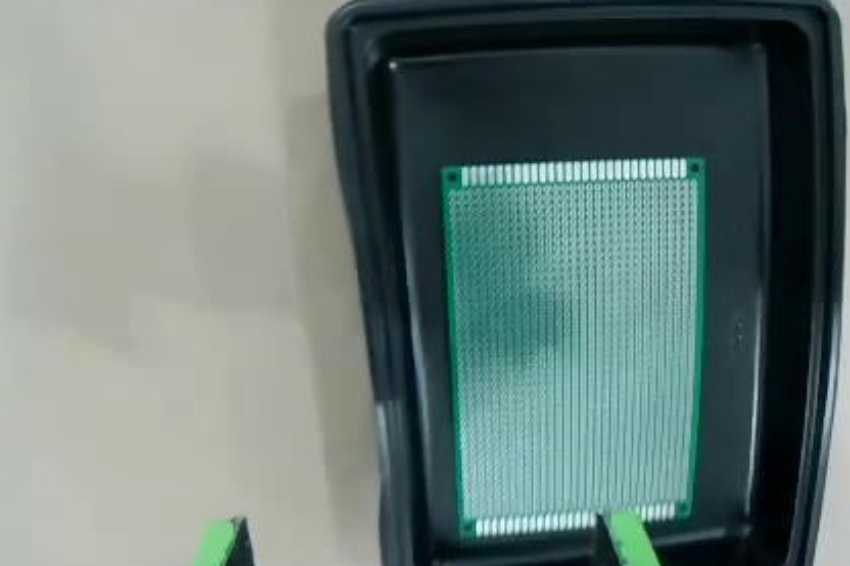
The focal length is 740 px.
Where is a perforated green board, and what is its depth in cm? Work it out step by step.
Location: (575, 260)
Endpoints: (452, 352), (701, 342)
Apparent size = sqrt((701 - 452)^2 + (352 - 342)^2) = 249 px
Physical size: about 8.0 cm
Depth = focal length * physical size / apparent size = 740 * 8.0 / 249 = 23.8 cm
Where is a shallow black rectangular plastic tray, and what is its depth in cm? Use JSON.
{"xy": [526, 72], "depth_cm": 20.4}
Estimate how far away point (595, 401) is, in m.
0.23
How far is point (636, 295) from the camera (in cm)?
22.0
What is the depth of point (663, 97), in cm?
20.5
